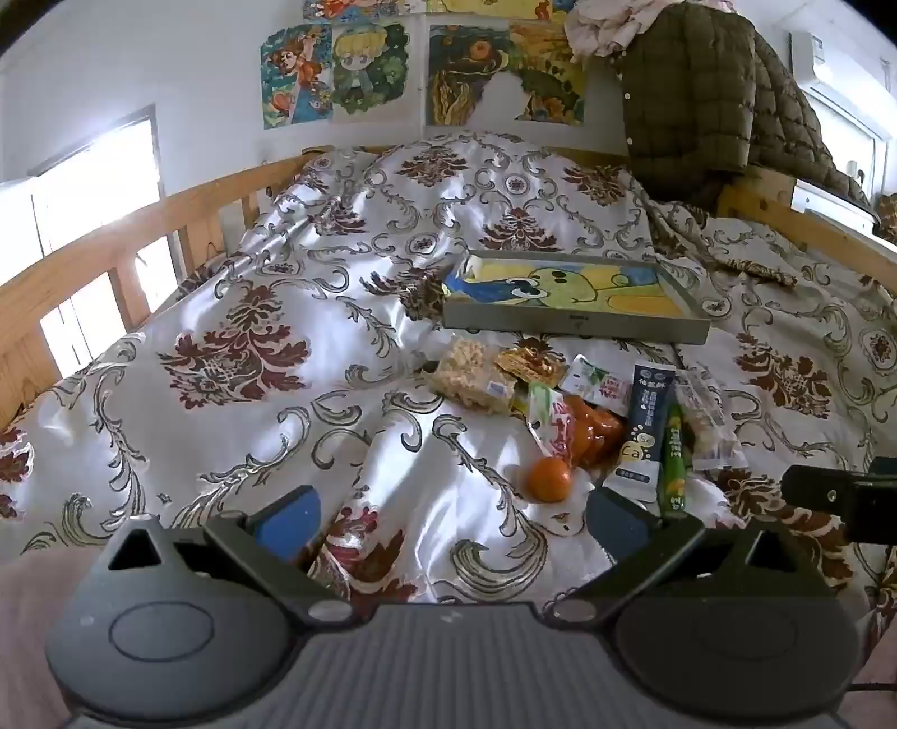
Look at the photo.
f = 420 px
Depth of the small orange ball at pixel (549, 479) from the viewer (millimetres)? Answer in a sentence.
The range from the camera to the small orange ball at pixel (549, 479) is 295 millimetres.

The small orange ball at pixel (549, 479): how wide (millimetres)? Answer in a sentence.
To grasp the small orange ball at pixel (549, 479), the gripper must open about 35 millimetres.

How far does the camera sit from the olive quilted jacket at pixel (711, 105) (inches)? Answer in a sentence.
The estimated depth of the olive quilted jacket at pixel (711, 105) from the camera is 26.1 inches.

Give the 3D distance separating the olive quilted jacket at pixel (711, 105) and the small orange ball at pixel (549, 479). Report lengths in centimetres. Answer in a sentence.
Measured in 3D, the distance from the olive quilted jacket at pixel (711, 105) to the small orange ball at pixel (549, 479) is 98.1 centimetres.

